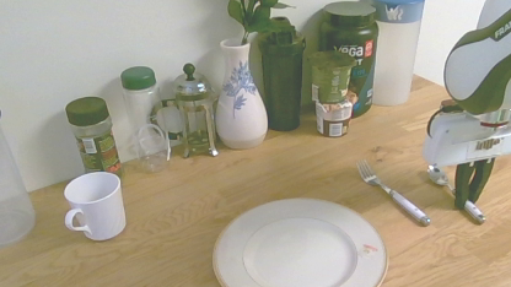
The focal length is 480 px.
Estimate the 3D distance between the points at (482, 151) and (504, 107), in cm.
17.7
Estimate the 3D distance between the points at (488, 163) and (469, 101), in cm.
23.9
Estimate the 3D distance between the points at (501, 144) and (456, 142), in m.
0.087
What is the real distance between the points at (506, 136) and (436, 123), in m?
0.128
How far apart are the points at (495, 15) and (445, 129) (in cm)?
16.4
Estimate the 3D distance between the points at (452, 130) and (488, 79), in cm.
17.3
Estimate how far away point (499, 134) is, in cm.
75.0
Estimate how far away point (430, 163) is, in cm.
73.9
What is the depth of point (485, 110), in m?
0.582
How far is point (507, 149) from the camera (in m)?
0.768
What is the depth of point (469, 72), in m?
0.563
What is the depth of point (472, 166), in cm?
77.5
